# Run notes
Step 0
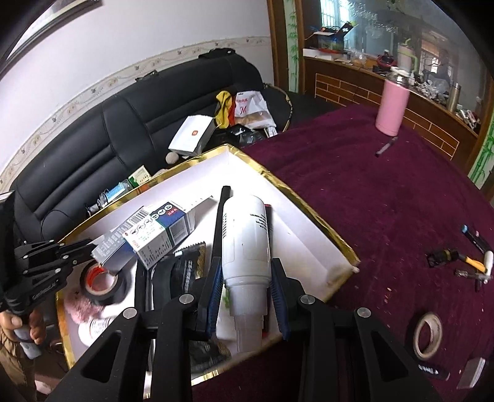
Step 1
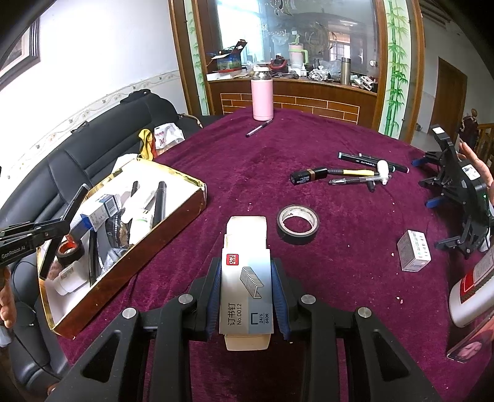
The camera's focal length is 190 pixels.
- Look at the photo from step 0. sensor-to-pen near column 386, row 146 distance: 30.6 cm
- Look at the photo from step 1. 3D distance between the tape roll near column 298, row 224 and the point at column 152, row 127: 129.6 cm
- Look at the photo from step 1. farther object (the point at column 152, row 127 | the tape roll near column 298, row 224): The point at column 152, row 127
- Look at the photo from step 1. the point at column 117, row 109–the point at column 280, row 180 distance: 130.9 cm
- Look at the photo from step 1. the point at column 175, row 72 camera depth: 135.3 cm
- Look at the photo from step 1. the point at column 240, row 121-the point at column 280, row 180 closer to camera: The point at column 280, row 180
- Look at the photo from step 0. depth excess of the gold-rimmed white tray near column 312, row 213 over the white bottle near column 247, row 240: 7.4 cm
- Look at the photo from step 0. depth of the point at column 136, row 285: 17.1 cm
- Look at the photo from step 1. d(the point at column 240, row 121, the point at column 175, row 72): 146.2 cm
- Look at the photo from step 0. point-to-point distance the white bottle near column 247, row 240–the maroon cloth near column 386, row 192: 26.5 cm
